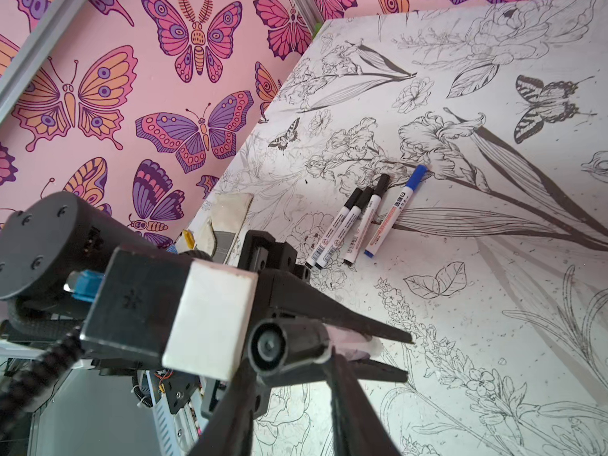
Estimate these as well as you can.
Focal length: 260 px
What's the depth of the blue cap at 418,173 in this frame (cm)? Roughly 36.3cm
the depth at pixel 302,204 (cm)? Roughly 47.3cm
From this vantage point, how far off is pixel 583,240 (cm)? Roughly 26.3cm
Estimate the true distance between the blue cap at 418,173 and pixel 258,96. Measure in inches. Roughly 20.6in
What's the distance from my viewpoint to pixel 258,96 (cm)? Roughly 71.3cm
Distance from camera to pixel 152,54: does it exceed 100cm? No
